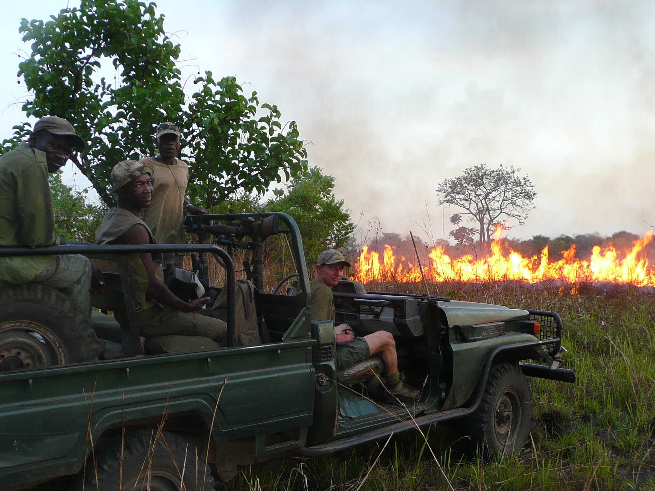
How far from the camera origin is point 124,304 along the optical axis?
10.6ft

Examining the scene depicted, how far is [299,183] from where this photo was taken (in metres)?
16.6

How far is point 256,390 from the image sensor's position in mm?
3307

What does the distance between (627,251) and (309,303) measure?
14.4 metres

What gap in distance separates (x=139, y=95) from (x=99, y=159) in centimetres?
90

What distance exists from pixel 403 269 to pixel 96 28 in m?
7.05

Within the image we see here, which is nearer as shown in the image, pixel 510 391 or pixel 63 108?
pixel 510 391

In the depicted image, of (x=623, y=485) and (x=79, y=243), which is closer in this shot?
(x=79, y=243)

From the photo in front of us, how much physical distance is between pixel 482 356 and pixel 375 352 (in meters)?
0.92

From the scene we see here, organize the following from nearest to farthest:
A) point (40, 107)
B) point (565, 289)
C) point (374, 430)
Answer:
point (374, 430) → point (40, 107) → point (565, 289)

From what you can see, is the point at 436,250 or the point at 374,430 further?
the point at 436,250

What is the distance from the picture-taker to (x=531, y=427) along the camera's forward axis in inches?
216

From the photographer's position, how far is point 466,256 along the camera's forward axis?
1113 centimetres

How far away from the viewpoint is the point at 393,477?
156 inches

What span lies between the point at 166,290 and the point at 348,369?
158 cm

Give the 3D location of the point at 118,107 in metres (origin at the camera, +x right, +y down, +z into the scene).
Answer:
(-2.21, -1.46, 6.16)

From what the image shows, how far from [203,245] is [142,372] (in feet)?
2.41

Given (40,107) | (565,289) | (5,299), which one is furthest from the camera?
(565,289)

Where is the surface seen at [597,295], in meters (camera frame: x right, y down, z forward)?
(4.55, 0.85, 9.71)

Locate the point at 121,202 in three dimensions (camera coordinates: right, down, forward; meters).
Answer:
(-1.33, -0.28, 3.75)

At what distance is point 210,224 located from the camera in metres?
4.79

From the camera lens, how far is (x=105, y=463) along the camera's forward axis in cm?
285

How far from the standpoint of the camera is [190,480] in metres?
3.12
